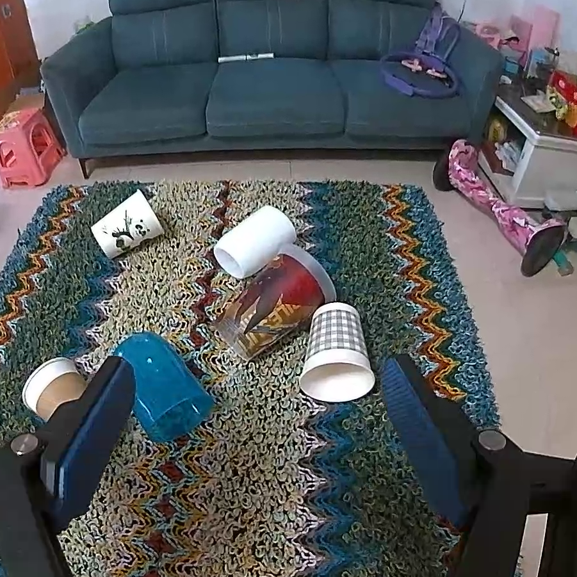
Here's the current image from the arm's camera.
Query: Rotate the picture 90 degrees clockwise. Does the panda cup seen at (126, 231) end up above or below the checked cup seen at (337, 348)? Return JSON.
Result: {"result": "above"}
Query: In the camera's view, which way would the panda cup seen at (126, 231) need to slide to line up with the plain white cup seen at (255, 241): left or right? Return JSON.
Result: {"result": "right"}
Query: Left or right: which direction should I push the white side cabinet seen at (549, 156) to widen its gap from the photo's centre line? Return JSON.
Result: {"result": "right"}
Query: Plotting raw top-origin pixel (x, y) centers on a standard y-up chart, which point sits nearer the chart's bottom, the blue cup seen at (164, 390) or the red printed cup seen at (273, 303)? Return JSON.
Result: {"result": "the red printed cup"}
